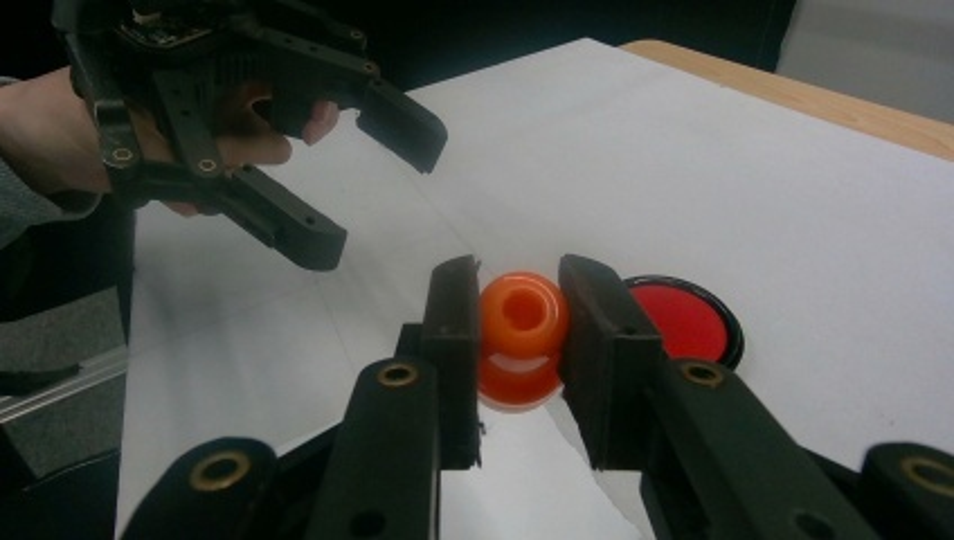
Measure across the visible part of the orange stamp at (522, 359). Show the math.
Actual size: about 2.7 cm
Opposite edges: (521, 410), (525, 273)
Apparent size = sqrt((525 - 521)^2 + (410 - 273)^2) = 137 px
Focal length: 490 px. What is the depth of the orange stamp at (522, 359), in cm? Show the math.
Depth = focal length * actual size / apparent size = 490 * 2.7 / 137 = 9.7 cm
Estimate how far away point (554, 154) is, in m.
0.382
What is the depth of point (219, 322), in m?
0.279
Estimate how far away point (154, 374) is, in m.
0.255
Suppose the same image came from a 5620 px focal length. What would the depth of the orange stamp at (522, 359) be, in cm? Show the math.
Depth = focal length * actual size / apparent size = 5620 * 2.7 / 137 = 110.8 cm
